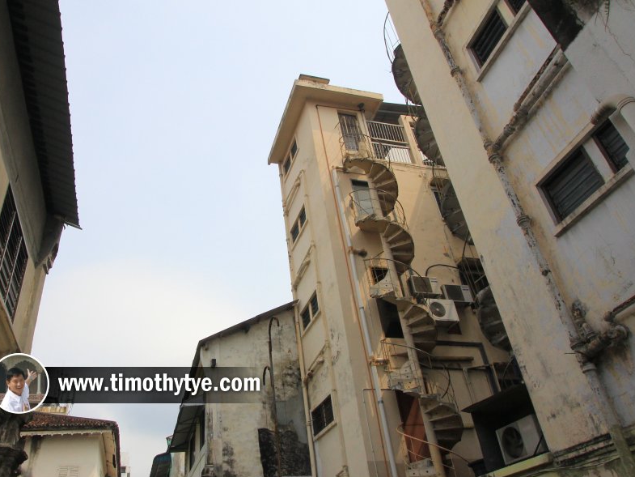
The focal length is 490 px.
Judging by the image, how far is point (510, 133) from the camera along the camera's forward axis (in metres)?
8.89

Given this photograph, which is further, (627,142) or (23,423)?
(23,423)

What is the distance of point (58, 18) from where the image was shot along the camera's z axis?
6.88 meters

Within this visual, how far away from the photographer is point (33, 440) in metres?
20.8

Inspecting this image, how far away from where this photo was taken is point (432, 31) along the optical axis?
11.4 meters

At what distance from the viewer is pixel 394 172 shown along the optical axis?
20.6m

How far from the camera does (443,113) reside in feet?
36.0

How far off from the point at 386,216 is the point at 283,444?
8902 millimetres

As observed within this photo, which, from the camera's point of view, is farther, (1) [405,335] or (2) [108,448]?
(2) [108,448]

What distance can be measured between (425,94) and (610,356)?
7101 mm

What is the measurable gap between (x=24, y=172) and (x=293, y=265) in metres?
13.5

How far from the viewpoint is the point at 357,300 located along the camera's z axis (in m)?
15.6

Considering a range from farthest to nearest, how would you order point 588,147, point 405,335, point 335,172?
point 335,172 > point 405,335 > point 588,147

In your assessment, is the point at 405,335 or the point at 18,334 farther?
the point at 405,335

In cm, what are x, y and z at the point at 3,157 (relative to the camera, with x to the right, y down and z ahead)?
(-492, -127, 733)

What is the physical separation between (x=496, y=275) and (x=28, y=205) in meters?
8.74

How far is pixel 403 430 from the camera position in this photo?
43.9 ft

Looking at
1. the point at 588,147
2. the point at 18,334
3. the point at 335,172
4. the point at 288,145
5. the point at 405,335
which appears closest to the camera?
the point at 588,147

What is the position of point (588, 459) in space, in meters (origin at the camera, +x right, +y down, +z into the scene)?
(3.48, 2.87, 6.66)

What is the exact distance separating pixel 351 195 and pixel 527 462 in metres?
11.2

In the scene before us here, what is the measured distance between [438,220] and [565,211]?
11892 millimetres

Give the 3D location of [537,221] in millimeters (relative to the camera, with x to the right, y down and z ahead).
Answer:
(3432, -253, 8202)

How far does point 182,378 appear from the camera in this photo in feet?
51.0
